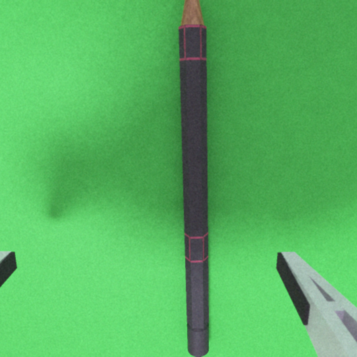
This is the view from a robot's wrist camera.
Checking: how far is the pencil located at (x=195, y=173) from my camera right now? 4.4 in
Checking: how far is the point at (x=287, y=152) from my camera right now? 4.6 in
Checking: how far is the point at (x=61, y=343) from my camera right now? 5.5 in
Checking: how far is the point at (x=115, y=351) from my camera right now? 5.5 in
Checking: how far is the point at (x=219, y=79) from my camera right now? 4.4 in
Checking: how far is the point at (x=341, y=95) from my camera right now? 4.4 in
